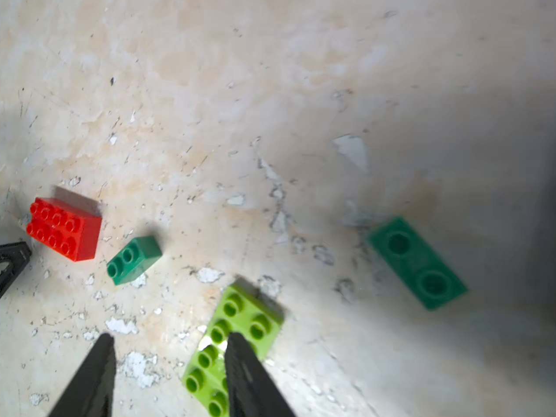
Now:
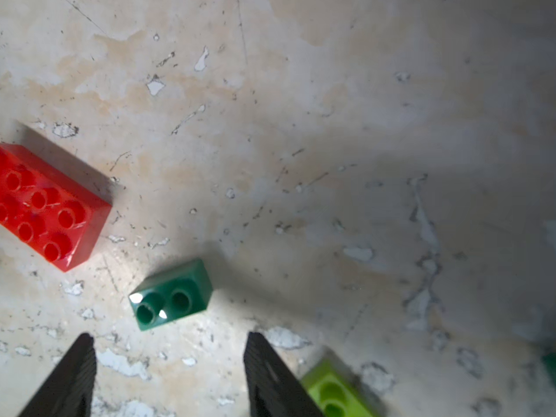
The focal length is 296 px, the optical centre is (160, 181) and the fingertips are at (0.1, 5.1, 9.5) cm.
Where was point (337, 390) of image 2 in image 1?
[235, 297]
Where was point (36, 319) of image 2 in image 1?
[72, 309]
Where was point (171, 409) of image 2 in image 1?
[153, 352]
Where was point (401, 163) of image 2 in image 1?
[244, 135]
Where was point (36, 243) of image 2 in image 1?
[58, 247]
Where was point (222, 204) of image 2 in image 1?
[157, 195]
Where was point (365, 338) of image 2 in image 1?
[255, 259]
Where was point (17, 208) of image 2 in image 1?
[49, 230]
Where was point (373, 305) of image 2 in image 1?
[253, 233]
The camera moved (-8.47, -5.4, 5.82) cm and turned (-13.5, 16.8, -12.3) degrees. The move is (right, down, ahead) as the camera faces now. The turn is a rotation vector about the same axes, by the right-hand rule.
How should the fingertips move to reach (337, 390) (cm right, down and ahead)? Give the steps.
Match in image 1: (235, 297)
Lens distortion: small
With the camera's turn undone = (235, 297) rotated by (13.5, -16.8, 12.3) degrees = (128, 224)
Shift in x = 128 − 337 = -209 px
Pixels from centre = 128 − 160 = -32 px
Depth = (focal length × move right − pixels from centre × move ahead) ÷ shift = (296 × (-8.47) − (-32) × 5.82) ÷ (-209) = (-2507.12 − (-186.24)) ÷ (-209) = -2320.88 ÷ (-209) = 11.1 cm
Right of the camera ≈ 6.6 cm
Down from the camera ≈ 7.4 cm
Offset = (right, down, depth) − fingertips = (6.6, 7.4, 11.1) − (0.1, 5.1, 9.5) = (6.5, 2.3, 1.6) cm
Is that point where the fingertips would close? no
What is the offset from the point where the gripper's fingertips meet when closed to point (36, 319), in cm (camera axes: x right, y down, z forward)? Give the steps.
Match in image 1: (72, 309)
Lens distortion: small
With the camera's turn undone = (72, 309) rotated by (13.5, -16.8, 12.3) degrees = (-46, 213)
Shift in y = 213 − 319 = -106 px
Pixels from centre = 213 − 181 = 32 px
Depth = (focal length × move down − pixels from centre × move ahead) ÷ shift = (296 × (-5.4) − 32 × 5.82) ÷ (-106) = (-1598.4 − 186.24) ÷ (-106) = -1784.64 ÷ (-106) = 16.8 cm
Right of the camera ≈ -7.1 cm
Down from the camera ≈ 7.4 cm
Offset = (right, down, depth) − fingertips = (-7.1, 7.4, 16.8) − (0.1, 5.1, 9.5) = (-7.2, 2.3, 7.3) cm
Is that point where the fingertips would close? no
